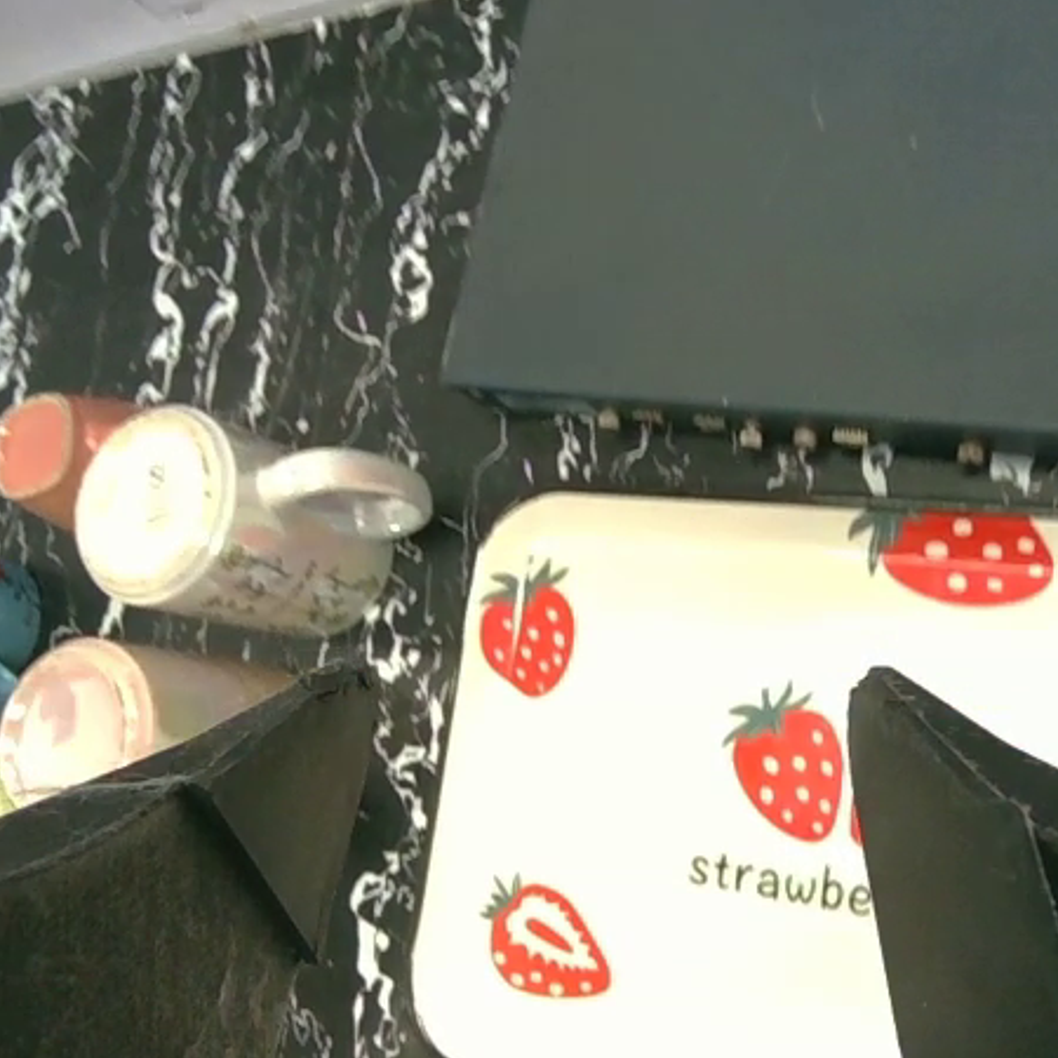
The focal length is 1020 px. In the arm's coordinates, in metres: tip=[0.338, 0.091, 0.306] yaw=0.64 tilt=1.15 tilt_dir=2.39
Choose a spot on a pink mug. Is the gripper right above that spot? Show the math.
Pink mug: at (55, 426)
Spot straight below the gripper: (892, 767)
Gap right in the image ~ -0.357 m
Gap up in the image ~ 0.157 m
Image right, in the arm's axes = (cos(yaw), sin(yaw)) = (cos(0.64), sin(0.64)) = (0.802, 0.597)
Image up, in the arm's axes = (-sin(yaw), cos(yaw)) = (-0.597, 0.802)
Move = gap right * image right + gap up * image up = -0.357 * (0.802, 0.597) + 0.157 * (-0.597, 0.802) = (-0.380, -0.087) m
Target = tip + move = (0.338, 0.091) + (-0.380, -0.087) = (-0.042, 0.004) m
Distance to move = sqrt((-0.380)**2 + (-0.087)**2) = 0.390 m
Lined up (within 0.02 m)? 0.390 >= 0.02, so no
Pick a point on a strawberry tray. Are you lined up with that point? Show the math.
Strawberry tray: at (643, 953)
Spot straight below the gripper: (892, 767)
Gap right in the image ~ -0.108 m
Gap up in the image ~ -0.075 m
Image right, in the arm's axes = (cos(yaw), sin(yaw)) = (cos(0.64), sin(0.64)) = (0.802, 0.597)
Image up, in the arm's axes = (-sin(yaw), cos(yaw)) = (-0.597, 0.802)
Move = gap right * image right + gap up * image up = -0.108 * (0.802, 0.597) + (-0.075) * (-0.597, 0.802) = (-0.042, -0.125) m
Target = tip + move = (0.338, 0.091) + (-0.042, -0.125) = (0.296, -0.034) m
Distance to move = sqrt((-0.042)**2 + (-0.125)**2) = 0.132 m
Lined up (within 0.02 m)? 0.132 >= 0.02, so no
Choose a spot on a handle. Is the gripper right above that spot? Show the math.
Handle: at (344, 485)
Spot straight below the gripper: (892, 767)
Gap right in the image ~ -0.206 m
Gap up in the image ~ 0.116 m
Image right, in the arm's axes = (cos(yaw), sin(yaw)) = (cos(0.64), sin(0.64)) = (0.802, 0.597)
Image up, in the arm's axes = (-sin(yaw), cos(yaw)) = (-0.597, 0.802)
Move = gap right * image right + gap up * image up = -0.206 * (0.802, 0.597) + 0.116 * (-0.597, 0.802) = (-0.234, -0.030) m
Target = tip + move = (0.338, 0.091) + (-0.234, -0.030) = (0.104, 0.061) m
Distance to move = sqrt((-0.234)**2 + (-0.030)**2) = 0.236 m
Lined up (within 0.02 m)? 0.236 >= 0.02, so no
